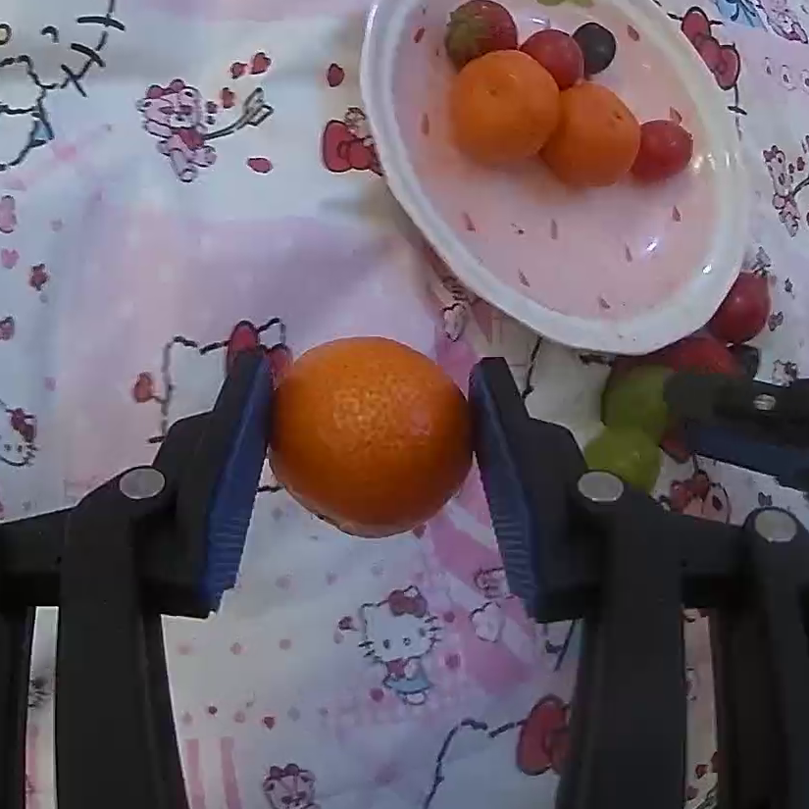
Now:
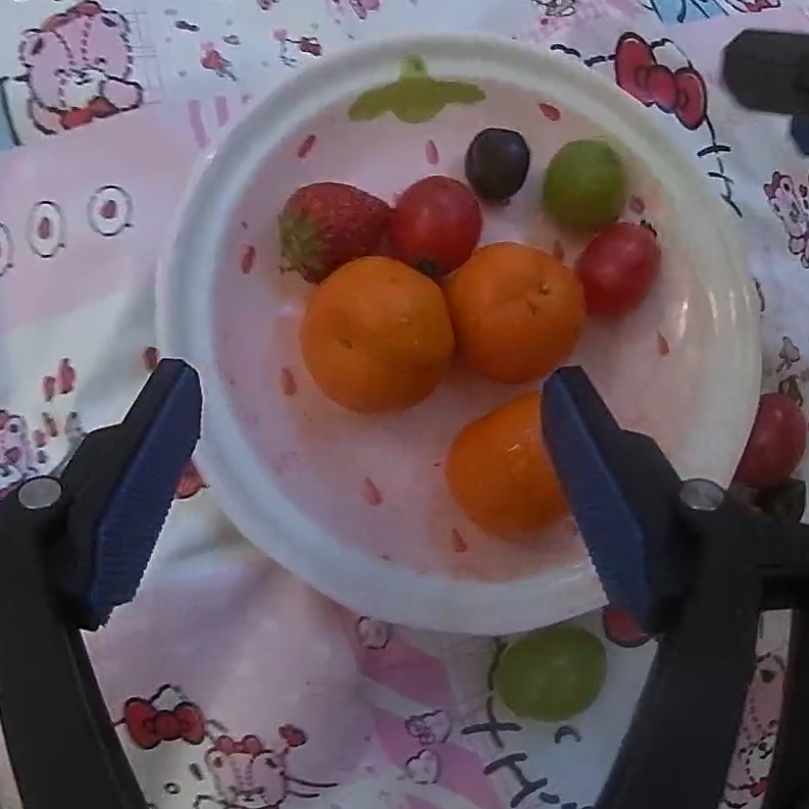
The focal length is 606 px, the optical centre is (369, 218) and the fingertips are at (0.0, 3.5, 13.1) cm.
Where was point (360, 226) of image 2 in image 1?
[511, 34]
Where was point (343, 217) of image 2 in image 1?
[501, 24]
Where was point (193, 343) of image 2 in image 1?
[382, 67]
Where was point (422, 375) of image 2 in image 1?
[532, 139]
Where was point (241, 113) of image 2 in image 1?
out of view
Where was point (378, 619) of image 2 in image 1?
[468, 297]
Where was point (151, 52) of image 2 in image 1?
out of view
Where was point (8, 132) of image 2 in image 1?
out of view
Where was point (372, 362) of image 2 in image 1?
[506, 112]
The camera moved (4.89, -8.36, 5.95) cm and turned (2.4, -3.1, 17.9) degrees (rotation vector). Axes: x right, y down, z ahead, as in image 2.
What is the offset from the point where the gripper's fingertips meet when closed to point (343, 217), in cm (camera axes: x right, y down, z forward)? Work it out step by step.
In image 1: (501, 24)
Lens distortion: too large to triangulate
Depth ≈ 17.6 cm
Right of the camera = (x - centre x) × depth / focal length = (343 - 369) × 17.6 / 606 = -0.8 cm
Down from the camera = (y - centre y) × depth / focal length = (217 - 218) × 17.6 / 606 = 0.0 cm
Offset = (right, down, depth) - fingertips = (-0.8, 0.0, 17.6) - (0.0, 3.5, 13.1) = (-0.8, -3.5, 4.5) cm
Is that point where the fingertips would close? no
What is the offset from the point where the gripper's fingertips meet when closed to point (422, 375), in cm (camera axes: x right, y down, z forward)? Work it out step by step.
In image 1: (532, 139)
Lens distortion: small
With the camera's turn undone = (532, 139) rotated by (-2.4, 3.1, -17.9) degrees = (537, 112)
Disparity in y = 112 - 375 = -263 px
Pixels from centre = 112 - 218 = -106 px
Depth = (focal length × move down - pixels from centre × move ahead) / disparity = (606 × (-8.36) - (-106) × 5.95) / (-263) = (-5066.16 - (-630.7)) / (-263) = -4435.46 / (-263) = 16.9 cm
Right of the camera = (x - centre x) × depth / focal length = (422 - 369) × 16.9 / 606 = 1.5 cm
Down from the camera = (y - centre y) × depth / focal length = (375 - 218) × 16.9 / 606 = 4.4 cm
Offset = (right, down, depth) - fingertips = (1.5, 4.4, 16.9) - (0.0, 3.5, 13.1) = (1.5, 0.9, 3.8) cm
Is that point where the fingertips would close? no
